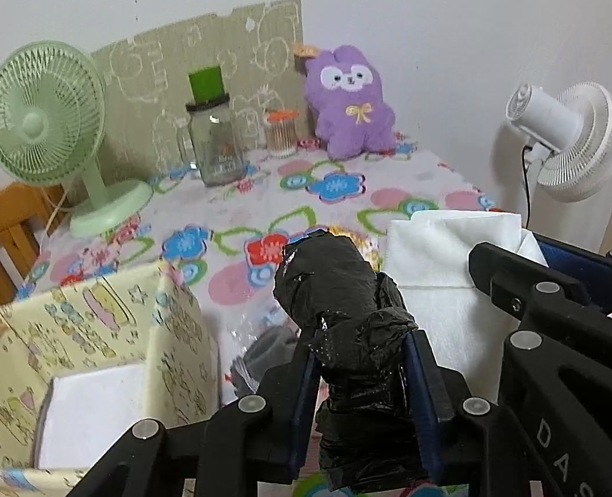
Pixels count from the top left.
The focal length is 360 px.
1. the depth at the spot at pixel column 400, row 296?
The range from the camera to the spot at pixel column 400, row 296 is 142 millimeters.
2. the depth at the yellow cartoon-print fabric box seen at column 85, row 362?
The range from the camera to the yellow cartoon-print fabric box seen at column 85, row 362 is 260 millimeters.
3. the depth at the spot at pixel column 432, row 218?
The range from the camera to the spot at pixel column 432, row 218 is 145 millimeters.
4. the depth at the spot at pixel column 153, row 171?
The range from the camera to the spot at pixel column 153, row 171 is 666 millimeters.
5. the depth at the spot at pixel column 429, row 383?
The range from the camera to the spot at pixel column 429, row 383 is 82 millimeters.
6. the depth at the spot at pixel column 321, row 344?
The range from the camera to the spot at pixel column 321, row 344 is 107 millimeters.
